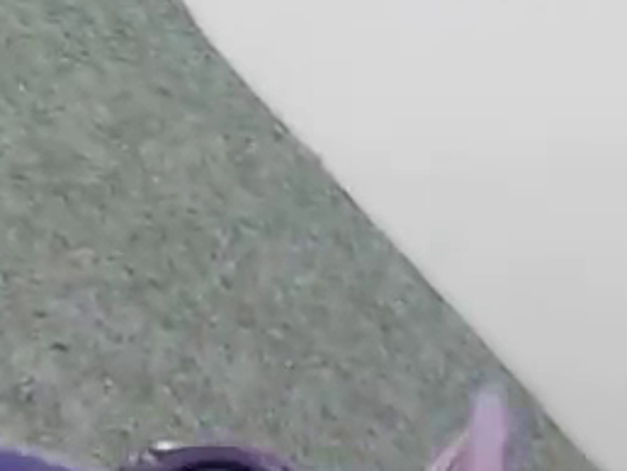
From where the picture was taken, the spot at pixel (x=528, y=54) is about 47.1 cm away.
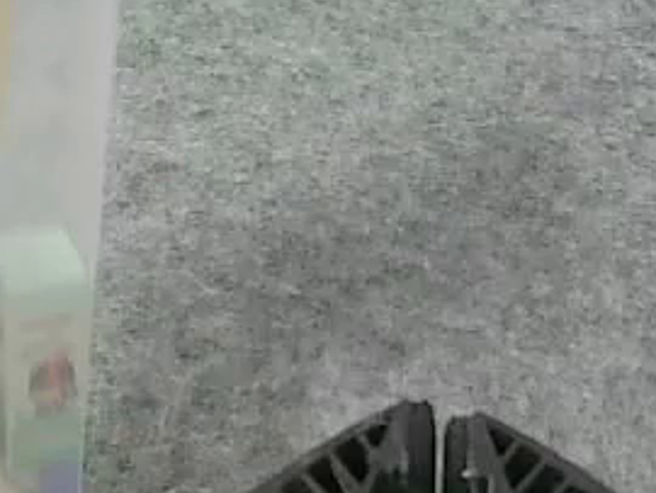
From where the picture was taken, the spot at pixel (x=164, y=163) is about 37.5 cm away.
